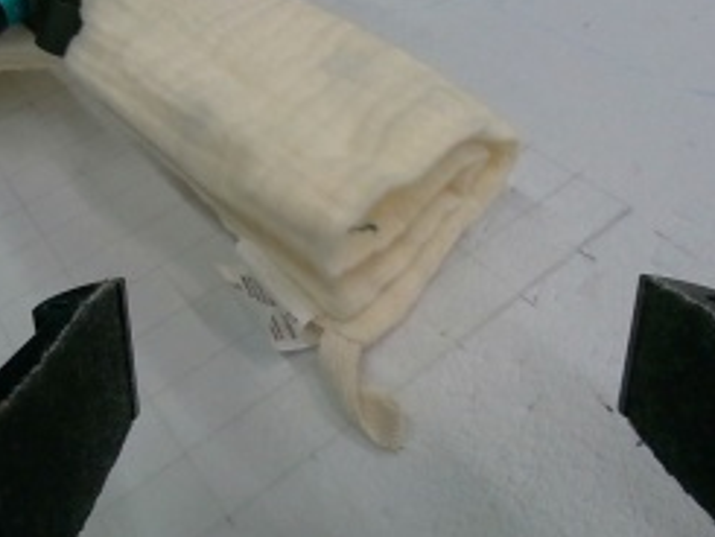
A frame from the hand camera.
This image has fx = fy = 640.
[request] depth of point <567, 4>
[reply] 26.8cm.
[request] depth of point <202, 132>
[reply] 16.5cm.
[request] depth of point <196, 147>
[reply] 16.6cm.
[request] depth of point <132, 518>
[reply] 14.0cm.
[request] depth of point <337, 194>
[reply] 15.1cm.
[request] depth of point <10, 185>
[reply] 21.9cm.
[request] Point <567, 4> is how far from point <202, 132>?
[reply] 17.8cm.
